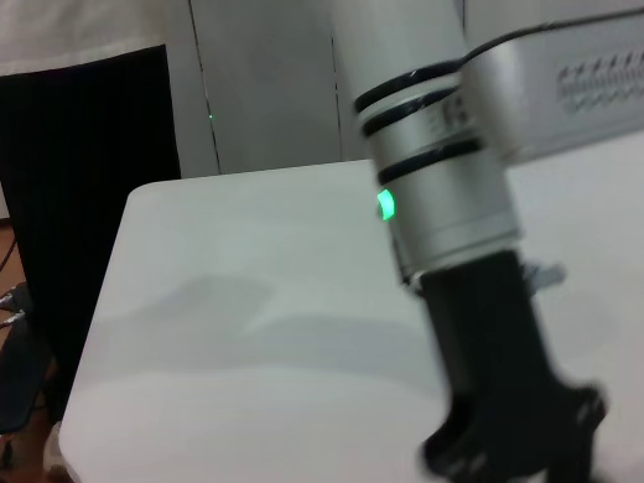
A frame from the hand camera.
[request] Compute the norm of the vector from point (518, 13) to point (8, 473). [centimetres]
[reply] 135.2 centimetres.
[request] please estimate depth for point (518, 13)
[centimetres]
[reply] 157.4 centimetres.
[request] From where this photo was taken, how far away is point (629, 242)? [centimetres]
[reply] 61.2 centimetres.
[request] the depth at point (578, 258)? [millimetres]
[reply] 596 millimetres.
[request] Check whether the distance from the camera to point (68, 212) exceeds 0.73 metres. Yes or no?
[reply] Yes.
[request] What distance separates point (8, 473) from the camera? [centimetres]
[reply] 141.1 centimetres.
